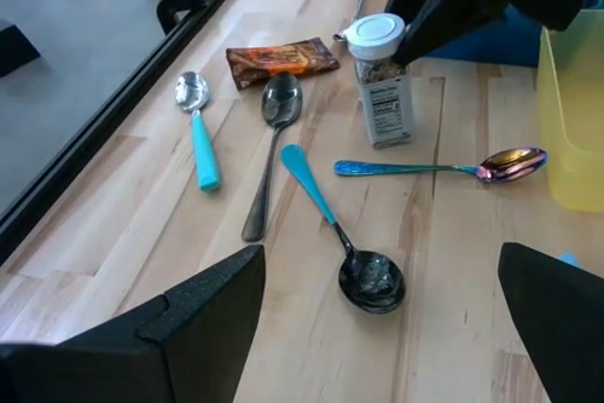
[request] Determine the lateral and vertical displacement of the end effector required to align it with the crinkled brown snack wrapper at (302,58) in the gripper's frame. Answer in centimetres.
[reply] Left: 6.6 centimetres, up: 4.5 centimetres.
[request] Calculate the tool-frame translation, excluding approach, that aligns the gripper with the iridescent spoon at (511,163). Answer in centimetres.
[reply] Right: 12.1 centimetres, down: 3.2 centimetres.
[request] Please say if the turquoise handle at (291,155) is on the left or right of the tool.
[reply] Left.
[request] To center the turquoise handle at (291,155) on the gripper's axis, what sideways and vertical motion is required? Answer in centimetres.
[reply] Left: 6.4 centimetres, down: 4.0 centimetres.
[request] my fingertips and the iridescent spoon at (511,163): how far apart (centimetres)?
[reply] ~24.3 centimetres.
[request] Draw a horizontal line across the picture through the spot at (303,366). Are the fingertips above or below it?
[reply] Above.
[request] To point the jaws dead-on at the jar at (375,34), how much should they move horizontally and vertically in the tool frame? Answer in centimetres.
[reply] Right: 0.9 centimetres, up: 6.6 centimetres.
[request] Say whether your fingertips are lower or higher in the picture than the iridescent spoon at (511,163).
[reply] Lower.
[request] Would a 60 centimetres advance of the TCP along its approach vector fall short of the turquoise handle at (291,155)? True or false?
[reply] False.
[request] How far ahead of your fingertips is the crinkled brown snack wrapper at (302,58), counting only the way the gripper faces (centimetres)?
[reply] ~39.9 centimetres.
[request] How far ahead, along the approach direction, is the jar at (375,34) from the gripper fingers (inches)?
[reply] ~8.6 inches.
